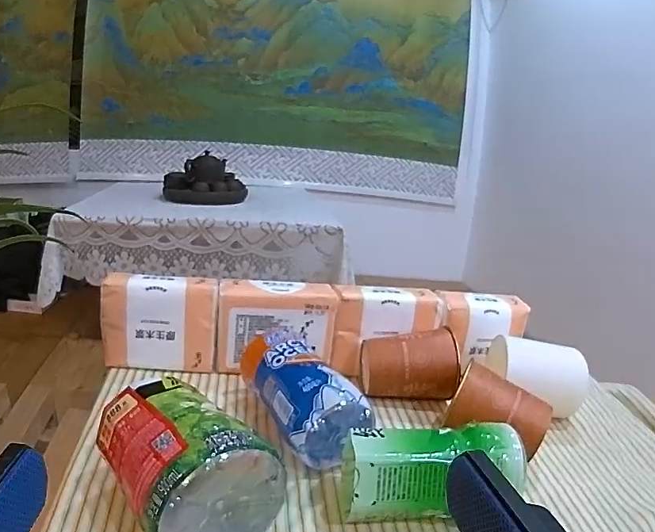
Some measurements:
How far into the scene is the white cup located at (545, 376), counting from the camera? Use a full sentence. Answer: The z-distance from the camera to the white cup located at (545, 376) is 41.8 centimeters.
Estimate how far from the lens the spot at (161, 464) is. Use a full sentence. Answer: The camera's distance to the spot at (161, 464) comes out to 21.3 centimeters.
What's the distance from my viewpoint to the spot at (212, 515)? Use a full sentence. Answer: Seen from the camera, the spot at (212, 515) lies at a depth of 22.0 centimeters.
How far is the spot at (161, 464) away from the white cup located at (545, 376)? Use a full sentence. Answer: The actual distance between the spot at (161, 464) and the white cup located at (545, 376) is close to 35.2 centimeters.
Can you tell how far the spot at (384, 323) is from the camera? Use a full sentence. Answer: Along the camera's viewing axis, the spot at (384, 323) is 47.6 centimeters out.
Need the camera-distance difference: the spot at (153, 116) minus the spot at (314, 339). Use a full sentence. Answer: With the spot at (314, 339) set to zero depth, the spot at (153, 116) sits at 115.8 centimeters.
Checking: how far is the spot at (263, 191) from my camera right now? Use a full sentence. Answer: The distance between the lens and the spot at (263, 191) is 161.9 centimeters.
